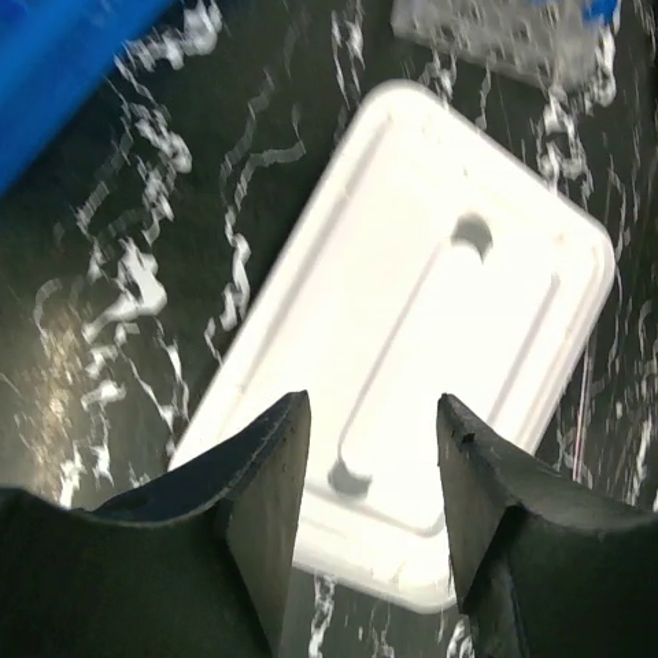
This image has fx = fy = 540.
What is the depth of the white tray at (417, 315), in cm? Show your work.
Physical size ≈ 29.6 cm
Opposite edges: (294, 562), (512, 156)
Size in the image = √((512 - 294)² + (562 - 156)²) = 461 px
Depth = focal length · physical size / size in the image = 540 · 29.6 / 461 = 34.7 cm
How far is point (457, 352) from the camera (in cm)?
36.6
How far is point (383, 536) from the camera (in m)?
0.353
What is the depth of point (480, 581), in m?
0.093
